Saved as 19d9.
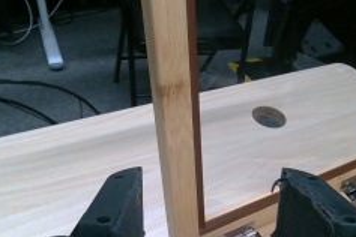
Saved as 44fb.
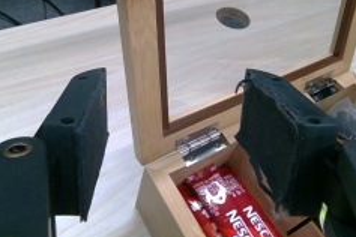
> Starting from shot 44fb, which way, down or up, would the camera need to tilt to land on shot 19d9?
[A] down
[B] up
[B]
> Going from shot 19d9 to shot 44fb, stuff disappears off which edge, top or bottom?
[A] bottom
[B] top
[B]
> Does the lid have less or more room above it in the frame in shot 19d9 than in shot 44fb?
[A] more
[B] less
[A]
